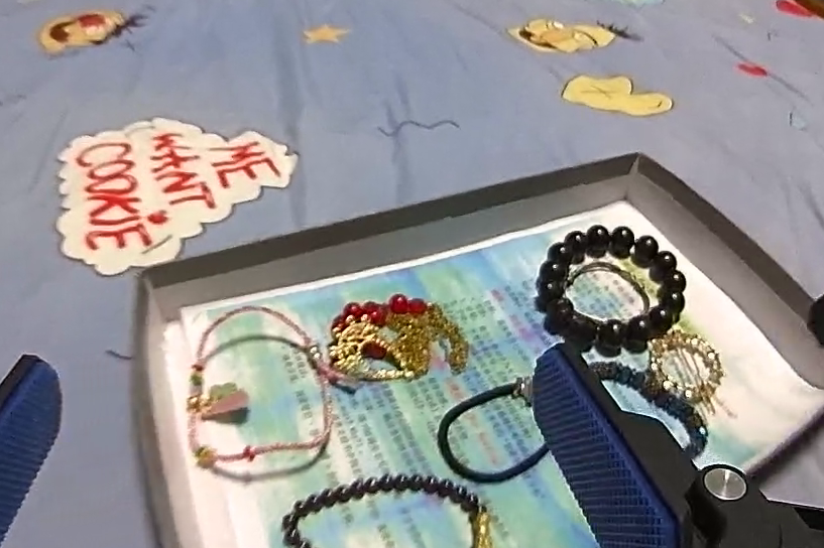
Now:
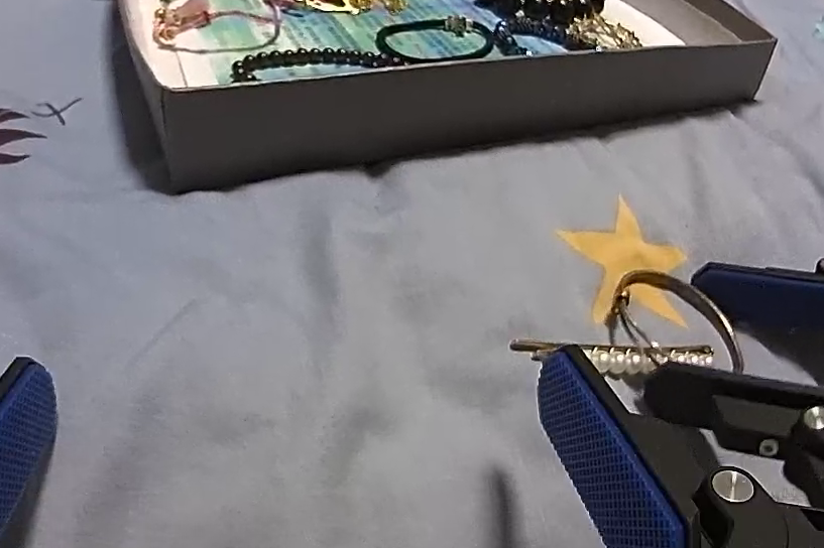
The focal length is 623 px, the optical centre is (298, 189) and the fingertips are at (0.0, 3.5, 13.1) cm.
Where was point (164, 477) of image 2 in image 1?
out of view
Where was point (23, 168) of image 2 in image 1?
out of view
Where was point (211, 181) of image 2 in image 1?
out of view
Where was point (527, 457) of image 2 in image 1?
out of view
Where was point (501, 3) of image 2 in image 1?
[574, 331]
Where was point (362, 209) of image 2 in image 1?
out of view
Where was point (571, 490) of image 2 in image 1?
out of view
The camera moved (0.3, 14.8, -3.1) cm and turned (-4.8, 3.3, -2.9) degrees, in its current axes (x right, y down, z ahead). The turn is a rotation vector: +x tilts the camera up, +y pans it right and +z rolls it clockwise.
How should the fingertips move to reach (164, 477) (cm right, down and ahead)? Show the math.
In image 1: out of view, so can't triangulate
Estimated depth ≈ 11.3 cm
Right of the camera ≈ -2.7 cm
Down from the camera ≈ 5.8 cm
Offset = (right, down, depth) - fingertips = (-2.7, 5.8, 11.3) - (0.0, 3.5, 13.1) = (-2.7, 2.3, -1.8) cm
Between the fingers? maybe
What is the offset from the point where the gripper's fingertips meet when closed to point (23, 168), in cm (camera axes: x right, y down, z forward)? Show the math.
In image 1: out of view, so can't triangulate
Estimated depth ≈ 18.0 cm
Right of the camera ≈ -8.5 cm
Down from the camera ≈ -0.7 cm
Offset = (right, down, depth) - fingertips = (-8.5, -0.7, 18.0) - (0.0, 3.5, 13.1) = (-8.5, -4.2, 4.9) cm
Between the fingers? no
